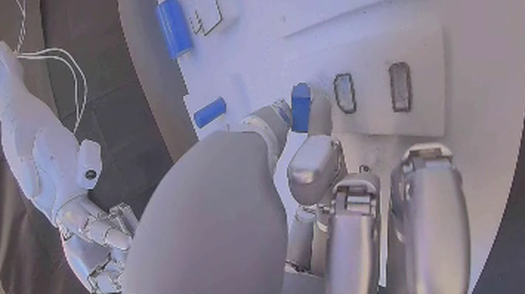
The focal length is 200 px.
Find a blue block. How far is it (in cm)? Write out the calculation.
Position in the image: (172, 19)
Opposite edges: (166, 0), (183, 52)
Apparent span = sqrt((183 - 166)^2 + (52 - 0)^2) = 55 px
Physical span: about 6.0 cm
Distance from the camera = focal length * physical span / apparent span = 200 * 6.0 / 55 = 21.8 cm
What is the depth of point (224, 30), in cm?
18.3
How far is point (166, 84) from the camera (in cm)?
38.7
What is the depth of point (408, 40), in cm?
8.5
